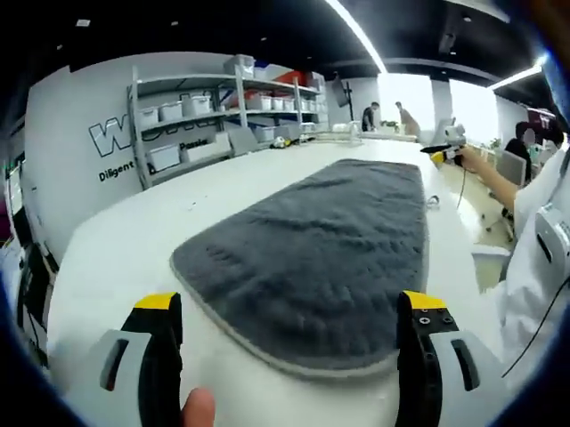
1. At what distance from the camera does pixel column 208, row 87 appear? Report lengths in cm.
235.8 cm
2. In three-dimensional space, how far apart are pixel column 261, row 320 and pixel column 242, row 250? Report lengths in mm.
118 mm
